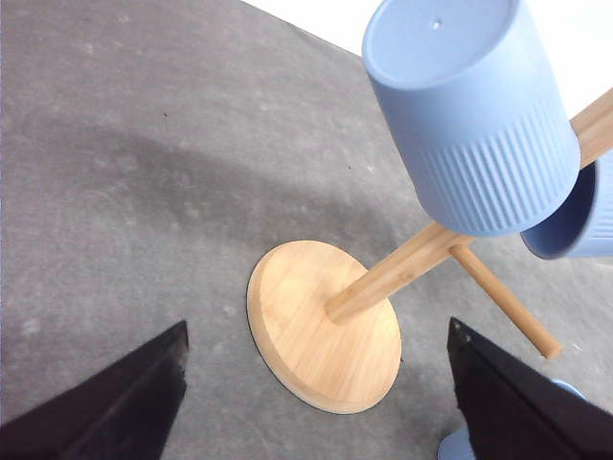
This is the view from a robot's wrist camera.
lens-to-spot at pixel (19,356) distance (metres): 0.240
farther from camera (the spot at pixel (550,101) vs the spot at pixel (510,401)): spot at pixel (550,101)
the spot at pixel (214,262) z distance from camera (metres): 0.350
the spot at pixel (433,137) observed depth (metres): 0.176
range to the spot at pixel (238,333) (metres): 0.326
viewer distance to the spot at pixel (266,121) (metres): 0.504
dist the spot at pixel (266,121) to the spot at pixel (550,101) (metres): 0.374
